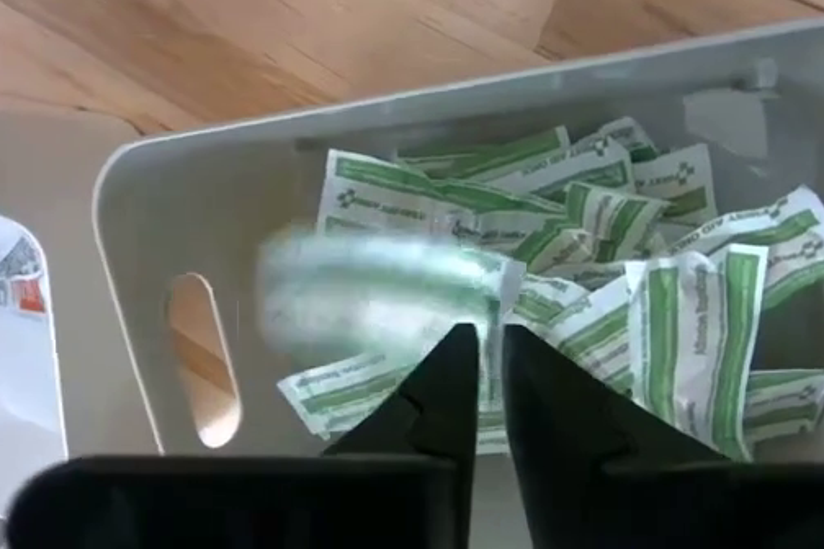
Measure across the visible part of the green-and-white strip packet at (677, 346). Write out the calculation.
Physical size ~ 3.2 cm
Endpoints: (630, 343), (750, 353)
Apparent size = sqrt((750 - 630)**2 + (353 - 343)**2) = 120 px
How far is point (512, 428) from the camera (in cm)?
9.5
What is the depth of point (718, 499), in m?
0.039
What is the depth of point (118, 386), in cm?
22.1
